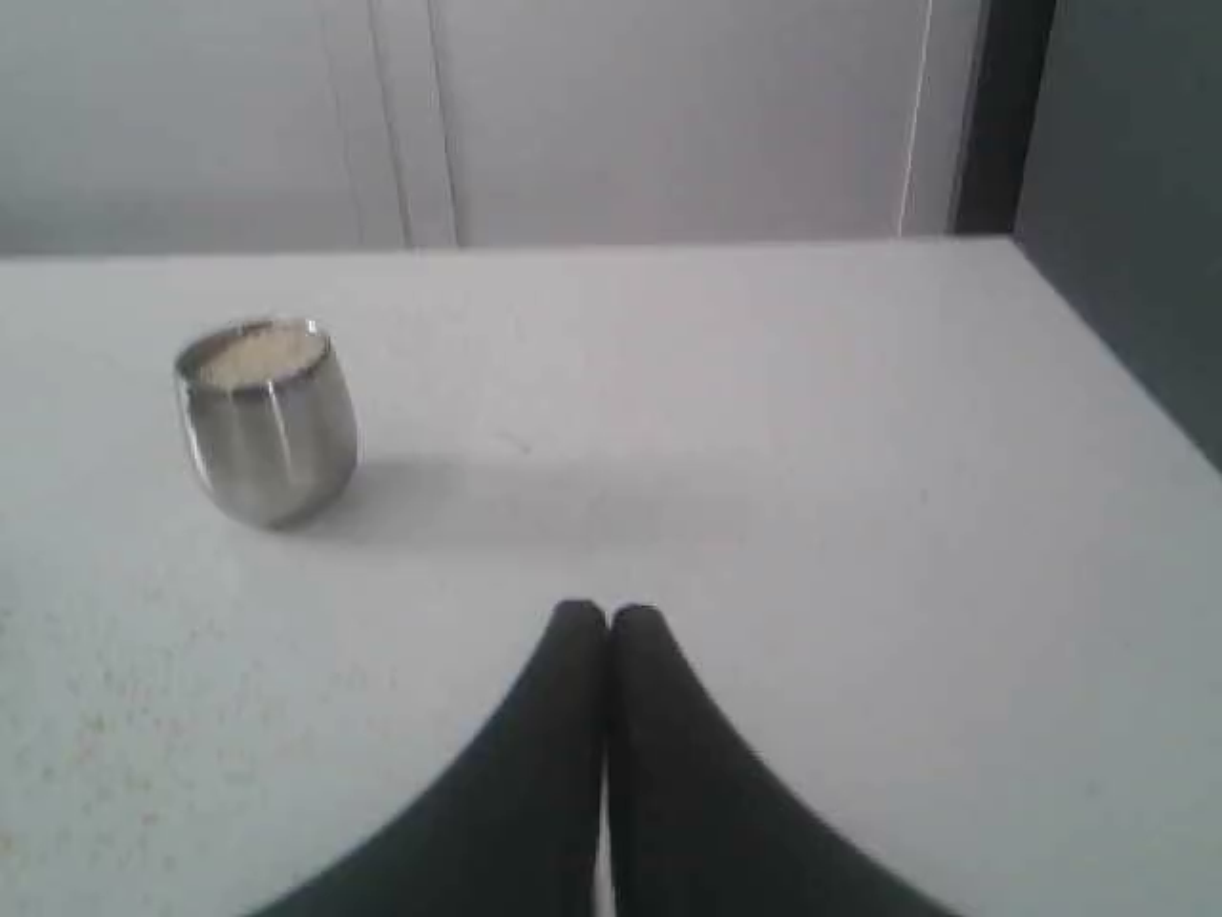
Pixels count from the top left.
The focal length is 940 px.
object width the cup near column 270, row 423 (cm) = 7.3
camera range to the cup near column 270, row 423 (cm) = 40.9
